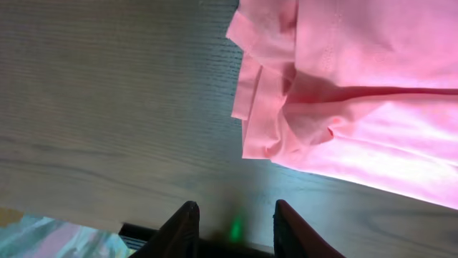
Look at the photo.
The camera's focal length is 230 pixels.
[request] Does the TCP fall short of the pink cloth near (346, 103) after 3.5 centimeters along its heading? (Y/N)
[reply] Y
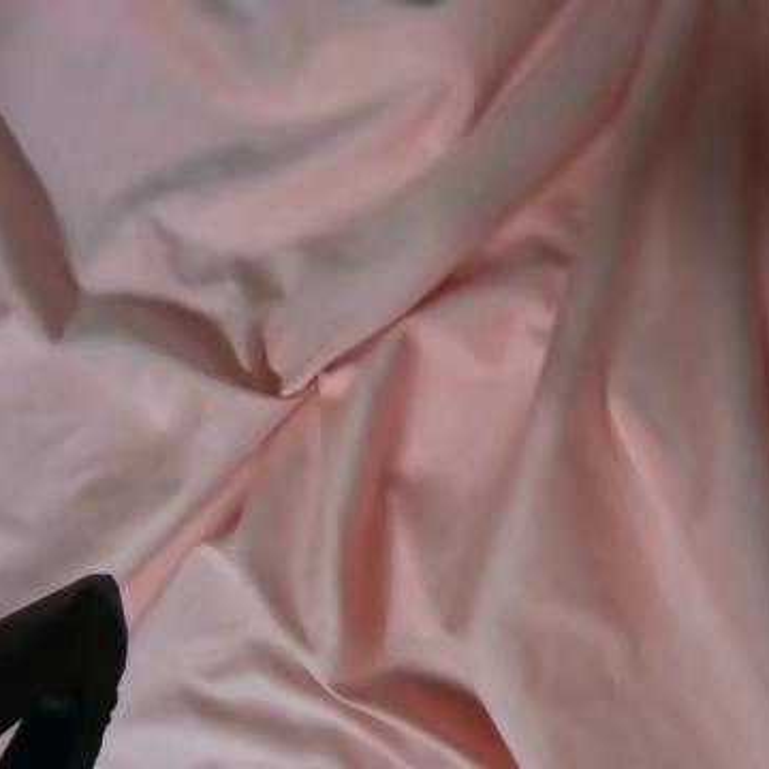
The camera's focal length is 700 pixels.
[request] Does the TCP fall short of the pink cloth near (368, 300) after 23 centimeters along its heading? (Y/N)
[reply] N
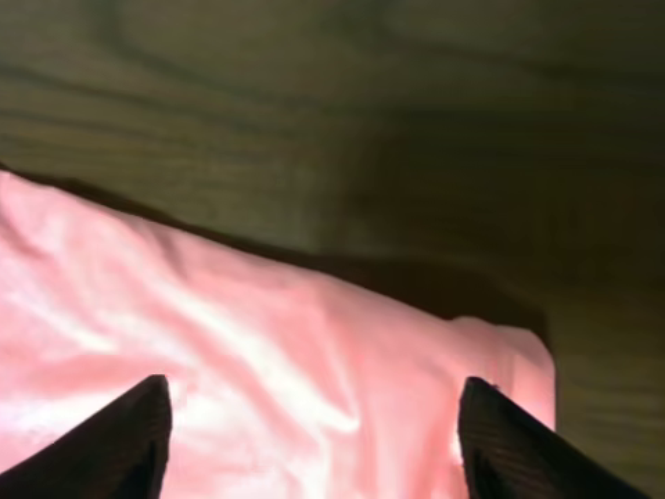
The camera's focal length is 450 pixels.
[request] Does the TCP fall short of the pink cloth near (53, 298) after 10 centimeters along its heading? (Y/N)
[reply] N
